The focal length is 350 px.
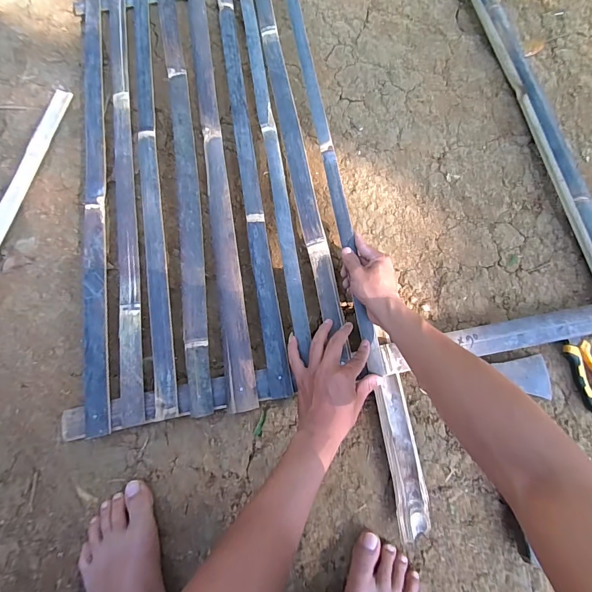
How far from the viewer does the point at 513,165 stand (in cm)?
63.2

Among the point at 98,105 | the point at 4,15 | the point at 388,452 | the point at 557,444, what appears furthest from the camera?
the point at 4,15

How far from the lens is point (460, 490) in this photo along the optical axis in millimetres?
538

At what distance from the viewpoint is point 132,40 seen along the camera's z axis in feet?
2.27

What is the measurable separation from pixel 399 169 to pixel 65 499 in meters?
0.75

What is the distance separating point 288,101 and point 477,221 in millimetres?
418

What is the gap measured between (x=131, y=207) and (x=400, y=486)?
0.61 meters

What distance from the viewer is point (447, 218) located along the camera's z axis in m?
0.62

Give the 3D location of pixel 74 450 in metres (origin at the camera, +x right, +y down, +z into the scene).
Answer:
(-0.325, 0.221, 0.578)

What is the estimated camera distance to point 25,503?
0.56m

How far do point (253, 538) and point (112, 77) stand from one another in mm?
805

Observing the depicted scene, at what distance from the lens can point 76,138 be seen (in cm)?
68.0

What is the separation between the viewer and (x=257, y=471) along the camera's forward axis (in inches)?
21.83

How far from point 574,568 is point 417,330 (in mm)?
238

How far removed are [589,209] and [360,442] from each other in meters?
0.55

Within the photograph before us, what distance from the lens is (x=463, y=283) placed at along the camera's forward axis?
1.956ft

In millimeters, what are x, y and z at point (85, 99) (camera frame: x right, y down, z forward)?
(-405, -386, 661)

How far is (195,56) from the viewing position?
0.66 meters

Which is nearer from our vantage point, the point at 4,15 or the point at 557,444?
the point at 557,444

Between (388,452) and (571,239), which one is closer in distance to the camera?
(388,452)

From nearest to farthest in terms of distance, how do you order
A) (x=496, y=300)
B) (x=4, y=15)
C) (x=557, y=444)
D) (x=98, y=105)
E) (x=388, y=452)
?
(x=557, y=444) → (x=388, y=452) → (x=496, y=300) → (x=98, y=105) → (x=4, y=15)

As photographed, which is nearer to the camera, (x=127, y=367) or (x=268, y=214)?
(x=127, y=367)

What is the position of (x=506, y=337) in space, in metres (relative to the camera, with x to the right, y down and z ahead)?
(0.329, 0.059, 0.540)
